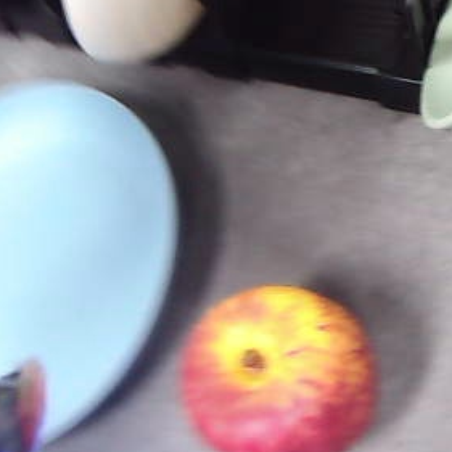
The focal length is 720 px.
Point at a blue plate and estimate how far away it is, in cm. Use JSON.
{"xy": [24, 240], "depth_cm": 39.7}
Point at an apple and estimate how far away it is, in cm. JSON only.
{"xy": [275, 361], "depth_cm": 25.6}
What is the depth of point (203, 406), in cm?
26.1
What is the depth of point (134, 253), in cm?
36.3
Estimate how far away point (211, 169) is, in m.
0.37
